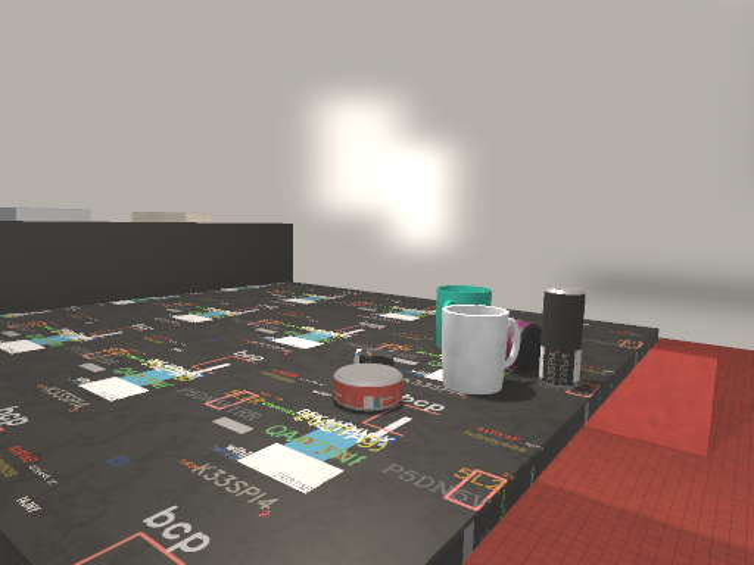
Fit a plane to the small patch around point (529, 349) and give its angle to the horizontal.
about 90°
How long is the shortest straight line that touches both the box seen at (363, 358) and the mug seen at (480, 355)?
about 3.5 inches
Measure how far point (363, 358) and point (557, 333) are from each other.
about 11.1 inches
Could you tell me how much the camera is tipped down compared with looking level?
about 7°
